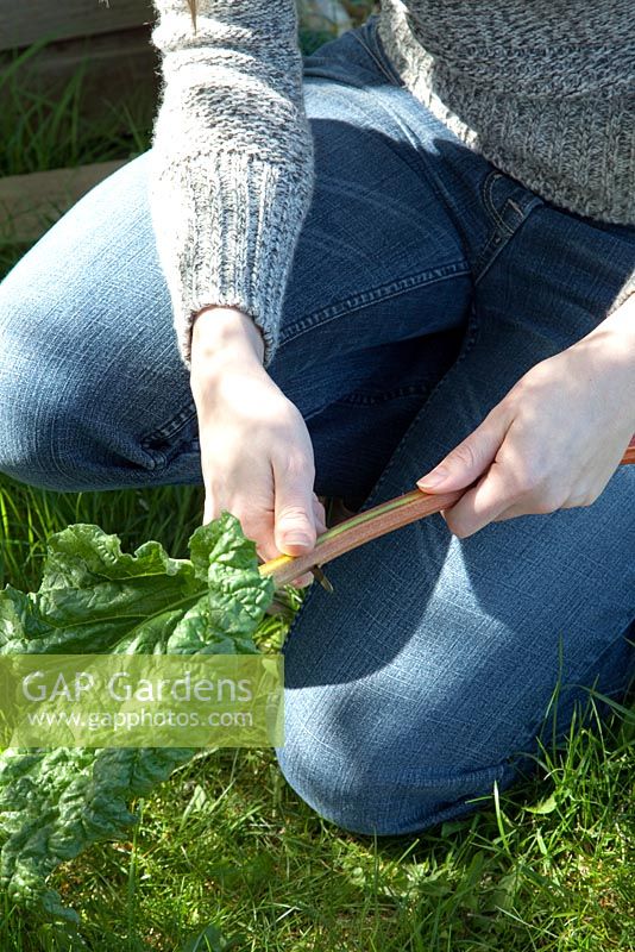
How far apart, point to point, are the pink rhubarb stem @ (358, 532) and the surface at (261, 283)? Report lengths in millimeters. Roughly 171 millimeters.
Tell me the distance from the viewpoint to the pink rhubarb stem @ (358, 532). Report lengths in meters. The camera is 1.079 meters from the pink rhubarb stem @ (358, 532).
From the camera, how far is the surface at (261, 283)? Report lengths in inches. About 44.8 inches from the camera.
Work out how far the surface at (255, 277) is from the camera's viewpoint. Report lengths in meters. It's about 1.138 meters away.
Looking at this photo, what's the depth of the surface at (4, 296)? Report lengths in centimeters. Estimated at 126.0 centimeters.
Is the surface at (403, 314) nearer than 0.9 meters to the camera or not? no
